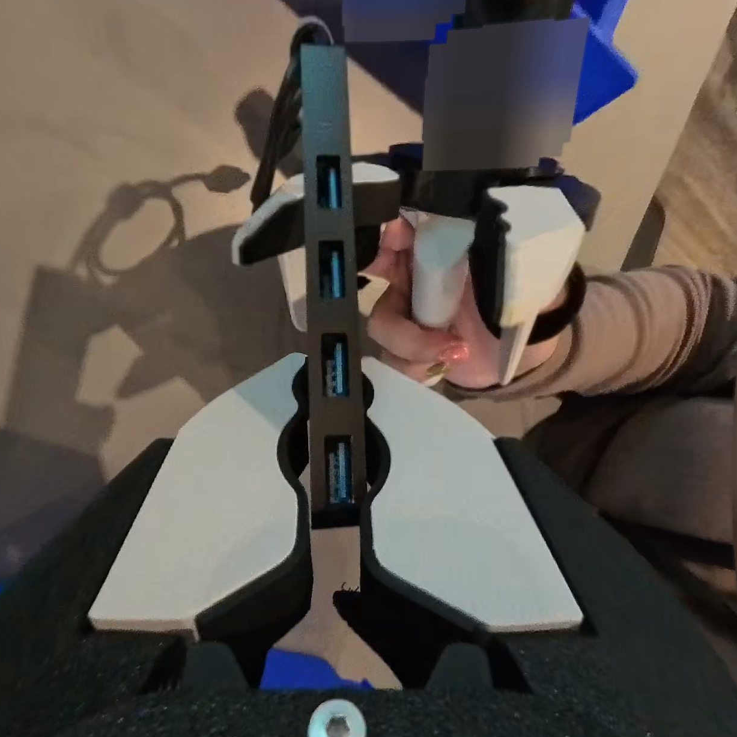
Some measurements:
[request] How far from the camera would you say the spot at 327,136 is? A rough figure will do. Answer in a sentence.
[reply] The depth is 4 inches.
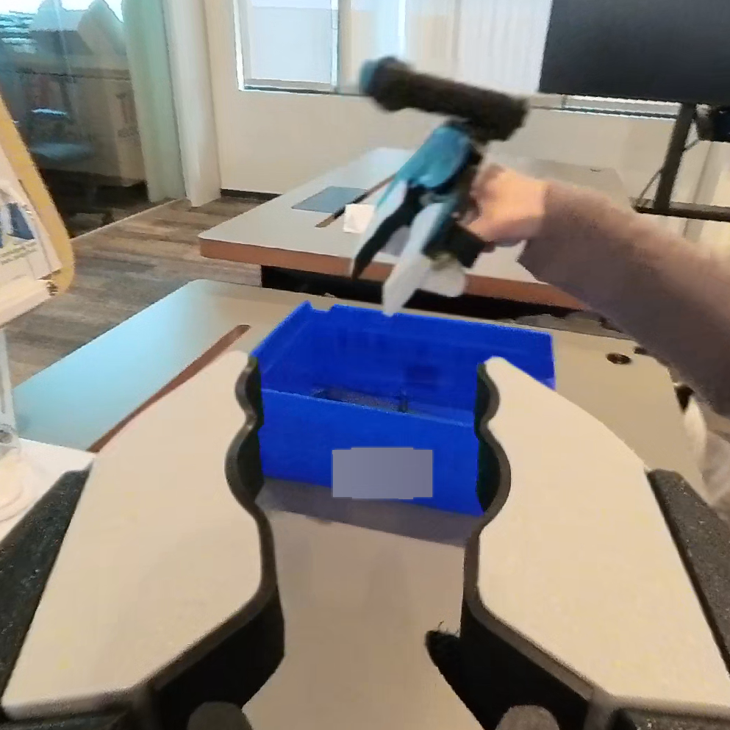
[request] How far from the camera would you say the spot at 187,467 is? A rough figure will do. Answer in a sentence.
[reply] The depth is 4 inches.
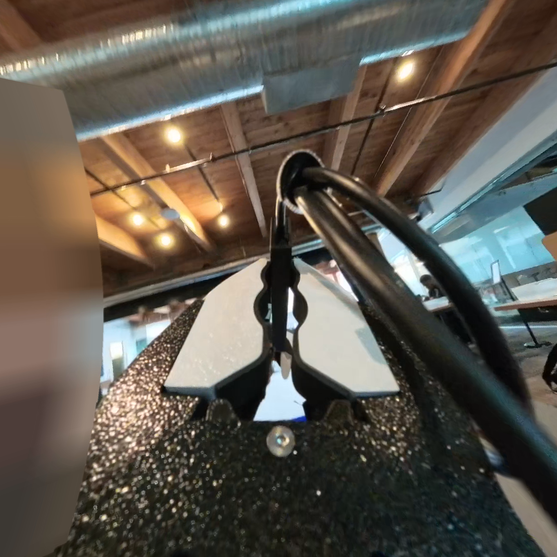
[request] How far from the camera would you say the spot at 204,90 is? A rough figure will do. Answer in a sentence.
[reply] The depth is 61 inches.
